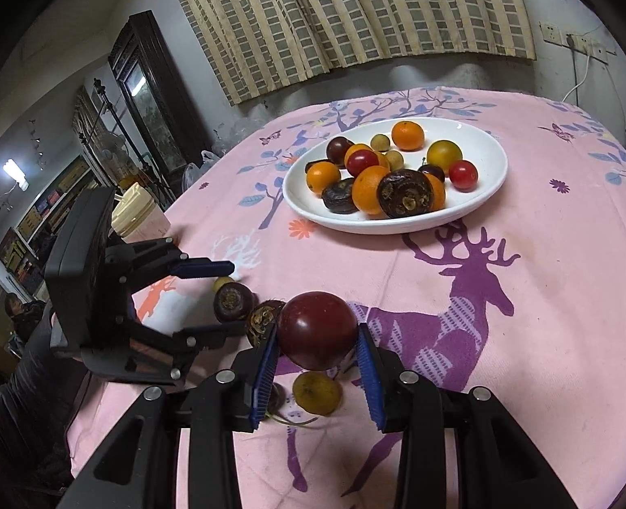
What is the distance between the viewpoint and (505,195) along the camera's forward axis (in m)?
0.19

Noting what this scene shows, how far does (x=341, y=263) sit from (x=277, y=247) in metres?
0.08

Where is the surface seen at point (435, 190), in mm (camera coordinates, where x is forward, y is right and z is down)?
(177, 97, -52)

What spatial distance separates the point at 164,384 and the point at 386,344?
0.503 feet

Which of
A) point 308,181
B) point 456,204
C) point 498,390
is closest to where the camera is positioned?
point 498,390

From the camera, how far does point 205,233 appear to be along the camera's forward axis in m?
0.34

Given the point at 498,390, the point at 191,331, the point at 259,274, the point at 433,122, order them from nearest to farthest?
the point at 498,390 → the point at 191,331 → the point at 259,274 → the point at 433,122

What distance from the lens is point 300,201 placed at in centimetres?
26.3

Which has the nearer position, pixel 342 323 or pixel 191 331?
pixel 342 323

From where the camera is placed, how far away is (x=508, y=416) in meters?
0.05

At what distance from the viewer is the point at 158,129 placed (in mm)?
1319

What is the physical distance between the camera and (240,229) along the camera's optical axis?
1.021 feet

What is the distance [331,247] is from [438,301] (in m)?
0.11

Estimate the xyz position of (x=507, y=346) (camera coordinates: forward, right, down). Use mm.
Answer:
(108, 115, 53)

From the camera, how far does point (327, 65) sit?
0.74m

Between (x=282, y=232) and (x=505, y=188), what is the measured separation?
0.24 m

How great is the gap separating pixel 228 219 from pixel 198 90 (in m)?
1.46

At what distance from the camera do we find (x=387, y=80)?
31.92 inches

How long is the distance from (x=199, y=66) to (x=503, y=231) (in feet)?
5.46

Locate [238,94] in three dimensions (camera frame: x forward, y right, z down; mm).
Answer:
(1084, -395, -846)

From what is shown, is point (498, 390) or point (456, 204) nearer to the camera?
point (498, 390)

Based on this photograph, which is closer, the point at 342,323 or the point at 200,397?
the point at 200,397

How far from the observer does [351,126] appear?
42.0 cm
